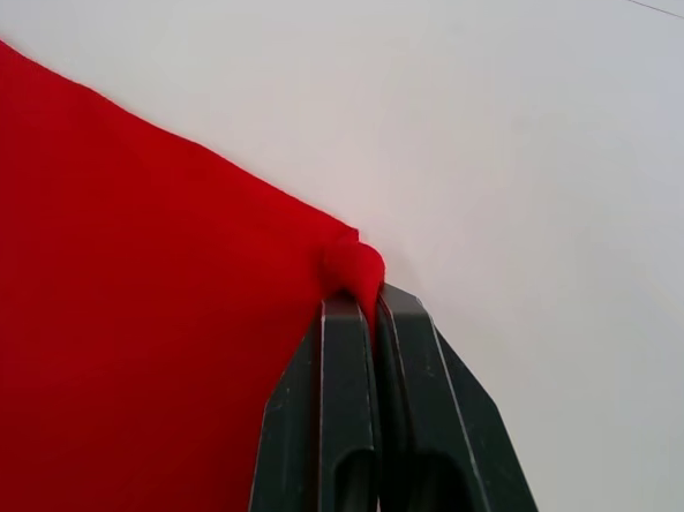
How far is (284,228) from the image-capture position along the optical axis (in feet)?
0.351

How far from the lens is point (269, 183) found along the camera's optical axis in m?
0.117

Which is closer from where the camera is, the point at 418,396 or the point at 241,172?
the point at 418,396

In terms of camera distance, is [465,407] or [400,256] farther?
[400,256]

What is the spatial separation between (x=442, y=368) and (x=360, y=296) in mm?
22

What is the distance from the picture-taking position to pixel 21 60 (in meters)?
0.131

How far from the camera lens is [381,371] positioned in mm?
68

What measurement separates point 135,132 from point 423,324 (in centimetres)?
9.6

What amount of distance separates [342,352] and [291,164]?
0.225 ft

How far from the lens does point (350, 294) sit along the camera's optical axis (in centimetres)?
8.3

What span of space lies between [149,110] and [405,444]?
115 millimetres

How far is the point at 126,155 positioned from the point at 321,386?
0.299 feet

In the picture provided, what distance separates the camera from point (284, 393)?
6.2 centimetres

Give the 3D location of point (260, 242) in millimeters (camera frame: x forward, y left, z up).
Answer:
(105, 19, 3)

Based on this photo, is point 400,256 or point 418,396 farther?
point 400,256

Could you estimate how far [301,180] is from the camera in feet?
0.391

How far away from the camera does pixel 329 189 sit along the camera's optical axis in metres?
0.118

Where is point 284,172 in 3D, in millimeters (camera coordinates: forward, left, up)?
(120, 15, 22)

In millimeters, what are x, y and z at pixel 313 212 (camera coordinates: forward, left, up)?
(112, 7, 11)

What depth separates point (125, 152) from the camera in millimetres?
119
